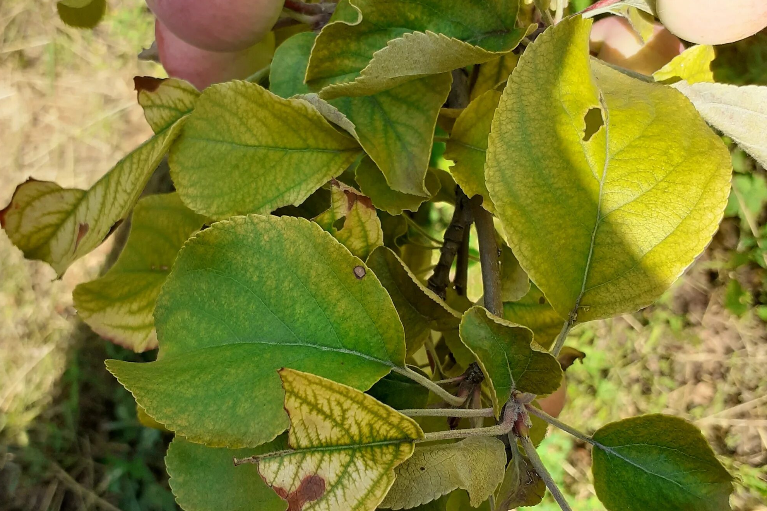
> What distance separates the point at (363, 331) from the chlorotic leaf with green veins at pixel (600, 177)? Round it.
Approx. 0.09 meters.
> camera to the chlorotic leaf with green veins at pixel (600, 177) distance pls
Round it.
Approx. 0.33 meters.
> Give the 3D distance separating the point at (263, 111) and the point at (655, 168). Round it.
Approx. 0.13 meters.
